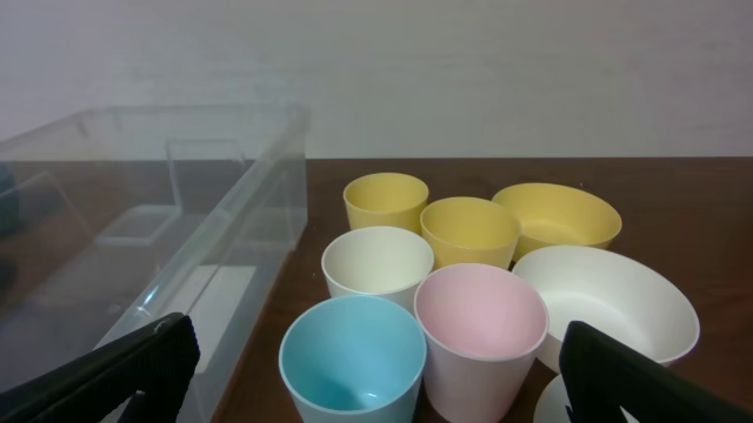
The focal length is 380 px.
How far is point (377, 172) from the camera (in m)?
0.58
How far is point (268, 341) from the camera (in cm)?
31.0
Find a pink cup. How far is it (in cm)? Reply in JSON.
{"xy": [482, 316], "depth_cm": 26.0}
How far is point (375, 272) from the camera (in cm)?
30.9
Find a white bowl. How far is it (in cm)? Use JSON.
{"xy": [600, 289], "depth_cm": 32.2}
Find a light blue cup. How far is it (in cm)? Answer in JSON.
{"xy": [354, 341], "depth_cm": 24.4}
